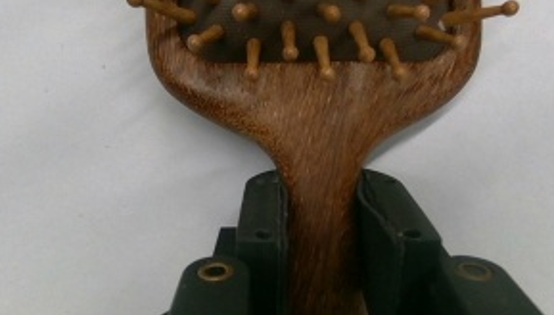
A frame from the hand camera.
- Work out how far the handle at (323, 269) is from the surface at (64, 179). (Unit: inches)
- 2.9 inches
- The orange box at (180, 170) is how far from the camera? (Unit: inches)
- no orange box visible
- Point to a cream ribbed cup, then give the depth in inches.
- not visible
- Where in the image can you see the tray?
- not in this picture
